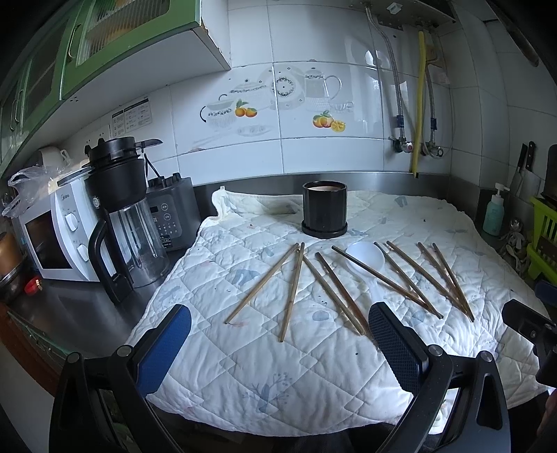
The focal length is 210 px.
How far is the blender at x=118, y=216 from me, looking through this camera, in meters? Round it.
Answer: 0.32 meters
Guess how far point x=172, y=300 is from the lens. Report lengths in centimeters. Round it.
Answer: 33 centimeters
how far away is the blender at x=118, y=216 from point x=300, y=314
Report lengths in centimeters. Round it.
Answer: 37 centimeters
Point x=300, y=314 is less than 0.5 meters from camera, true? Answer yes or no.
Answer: yes
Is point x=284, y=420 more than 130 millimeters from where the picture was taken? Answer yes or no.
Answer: yes
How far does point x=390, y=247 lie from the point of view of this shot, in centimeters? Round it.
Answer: 42 centimeters
